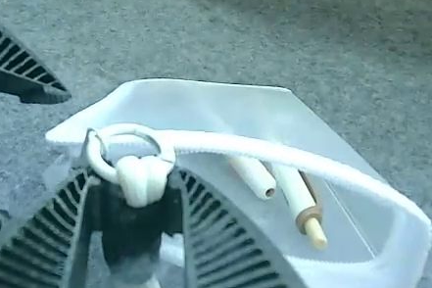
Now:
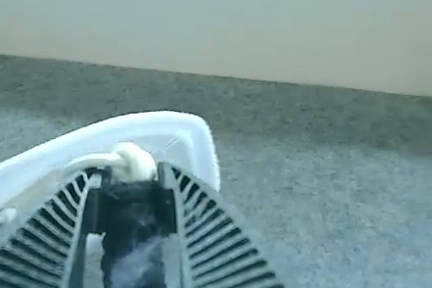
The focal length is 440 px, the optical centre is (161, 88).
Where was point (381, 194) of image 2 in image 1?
out of view
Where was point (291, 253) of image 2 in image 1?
[428, 184]
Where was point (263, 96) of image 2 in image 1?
[428, 16]
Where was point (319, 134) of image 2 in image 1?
out of view
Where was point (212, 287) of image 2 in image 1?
on the gripper
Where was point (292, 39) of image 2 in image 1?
out of view
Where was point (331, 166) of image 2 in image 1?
out of view
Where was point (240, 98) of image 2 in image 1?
[401, 14]
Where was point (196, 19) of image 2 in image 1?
out of view
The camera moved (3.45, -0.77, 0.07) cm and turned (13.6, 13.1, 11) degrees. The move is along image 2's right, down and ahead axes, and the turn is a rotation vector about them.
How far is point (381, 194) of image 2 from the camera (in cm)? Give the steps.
Same point in image 1: out of view, so can't triangulate
Depth by eye ≈ 36.6 cm
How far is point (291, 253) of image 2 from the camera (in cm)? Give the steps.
Same point in image 1: (428, 184)
Lens distortion: small
With the camera's turn undone = (428, 184) rotated by (-13.6, -13.1, -11) degrees = (340, 241)
Shift in x = 340 − 291 = 49 px
Pixels from centre = 340 − 161 = 179 px
Depth = (focal length × move right − pixels from centre × move ahead) ÷ shift = (440 × 3.45 − 179 × 0.07) ÷ 49 = (1518 − 12.53) ÷ 49 = 1505.47 ÷ 49 = 30.7 cm
